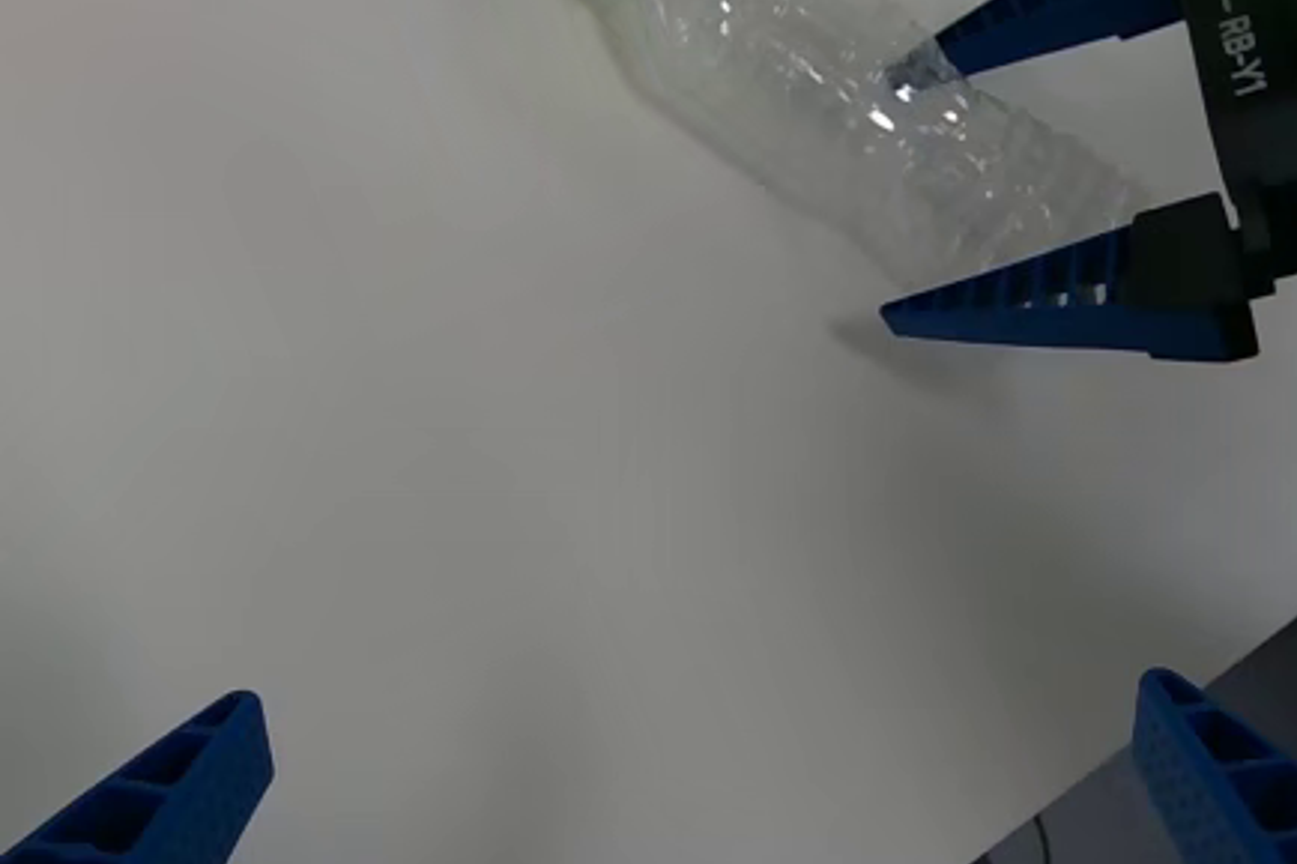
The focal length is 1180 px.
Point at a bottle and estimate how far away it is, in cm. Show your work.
Location: (778, 55)
Opposite edges: (768, 184), (904, 9)
Apparent size = sqrt((904 - 768)**2 + (184 - 9)**2) = 222 px
True size ~ 7.4 cm
Depth = focal length * true size / apparent size = 1180 * 7.4 / 222 = 39.3 cm
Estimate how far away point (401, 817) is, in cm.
27.1
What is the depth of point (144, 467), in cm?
28.1
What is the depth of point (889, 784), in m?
0.320
